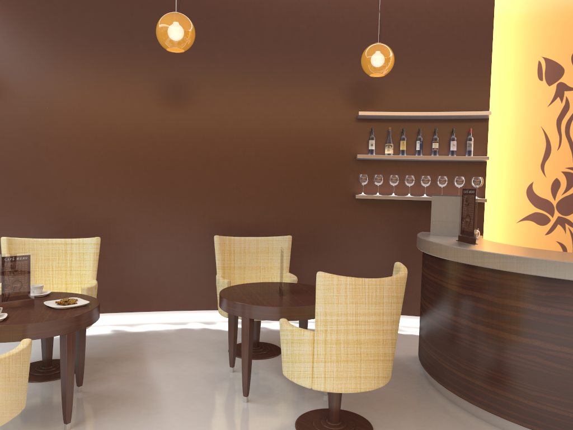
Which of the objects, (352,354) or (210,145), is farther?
(210,145)

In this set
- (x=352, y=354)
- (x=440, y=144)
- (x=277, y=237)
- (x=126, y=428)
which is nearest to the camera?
(x=352, y=354)

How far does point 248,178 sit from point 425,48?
7.70 ft

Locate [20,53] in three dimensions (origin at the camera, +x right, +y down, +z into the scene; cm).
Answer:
(-257, -156, 481)

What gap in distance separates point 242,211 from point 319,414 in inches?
106

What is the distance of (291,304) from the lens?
10.9 feet

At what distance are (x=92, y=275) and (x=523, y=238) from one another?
4.65m

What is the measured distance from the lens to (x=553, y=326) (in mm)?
2802

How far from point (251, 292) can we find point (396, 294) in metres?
1.27

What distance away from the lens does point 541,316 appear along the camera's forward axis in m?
2.85

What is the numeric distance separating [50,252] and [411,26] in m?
4.19

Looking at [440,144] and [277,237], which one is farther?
[440,144]

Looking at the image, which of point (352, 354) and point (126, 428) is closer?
point (352, 354)

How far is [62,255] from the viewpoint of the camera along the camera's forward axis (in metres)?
4.11

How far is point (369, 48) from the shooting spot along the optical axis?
173 inches

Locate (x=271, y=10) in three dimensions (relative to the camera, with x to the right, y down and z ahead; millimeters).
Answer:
(-166, -2197, 5345)

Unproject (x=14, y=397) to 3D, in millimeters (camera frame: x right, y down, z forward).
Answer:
(-1254, 841, 2291)

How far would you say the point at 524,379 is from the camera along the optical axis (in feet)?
9.60

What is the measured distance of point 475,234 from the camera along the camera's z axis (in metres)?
3.49

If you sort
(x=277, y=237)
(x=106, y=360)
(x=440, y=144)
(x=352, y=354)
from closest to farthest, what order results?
(x=352, y=354) < (x=106, y=360) < (x=277, y=237) < (x=440, y=144)

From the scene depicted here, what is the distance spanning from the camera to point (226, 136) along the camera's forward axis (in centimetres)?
536

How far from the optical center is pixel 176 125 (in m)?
5.26

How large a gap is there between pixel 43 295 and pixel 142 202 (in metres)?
2.00
